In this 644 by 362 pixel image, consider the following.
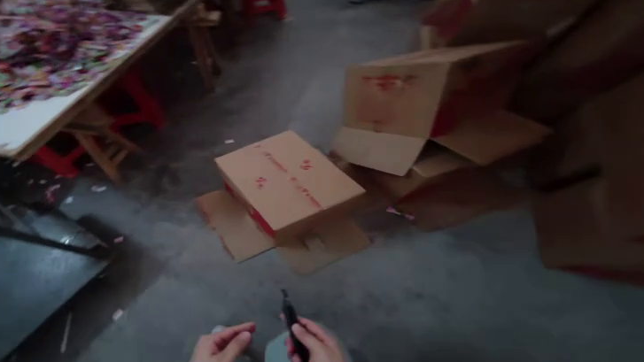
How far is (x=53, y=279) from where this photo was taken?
805mm

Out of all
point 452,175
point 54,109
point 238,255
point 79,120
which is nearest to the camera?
point 54,109

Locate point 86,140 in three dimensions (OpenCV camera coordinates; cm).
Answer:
(-101.0, -24.2, 96.2)

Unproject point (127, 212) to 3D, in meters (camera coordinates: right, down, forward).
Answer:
(-0.972, 0.216, 1.190)

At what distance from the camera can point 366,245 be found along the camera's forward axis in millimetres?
1334

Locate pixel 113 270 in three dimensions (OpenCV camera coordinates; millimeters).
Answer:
(-909, 547, 1015)

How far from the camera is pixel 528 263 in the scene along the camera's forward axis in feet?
4.811

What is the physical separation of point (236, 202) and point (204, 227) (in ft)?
0.740

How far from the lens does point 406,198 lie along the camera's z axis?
4.375 ft

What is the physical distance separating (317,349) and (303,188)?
730mm

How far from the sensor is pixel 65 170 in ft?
3.916

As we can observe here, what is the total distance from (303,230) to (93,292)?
101.2cm

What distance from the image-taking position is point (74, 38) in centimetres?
85.6

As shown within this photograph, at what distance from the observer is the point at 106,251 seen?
0.917m

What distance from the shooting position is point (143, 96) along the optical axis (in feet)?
4.588

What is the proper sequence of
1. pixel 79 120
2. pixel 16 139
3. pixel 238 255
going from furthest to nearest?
pixel 238 255 → pixel 79 120 → pixel 16 139

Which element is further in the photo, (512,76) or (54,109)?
(512,76)

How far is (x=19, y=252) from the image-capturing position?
86.9cm

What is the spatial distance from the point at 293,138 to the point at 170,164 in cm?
72.4

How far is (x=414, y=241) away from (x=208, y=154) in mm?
1107

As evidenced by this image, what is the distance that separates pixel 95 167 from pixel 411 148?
1.622 m

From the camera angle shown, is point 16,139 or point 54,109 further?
point 54,109

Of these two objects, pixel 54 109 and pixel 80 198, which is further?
pixel 80 198
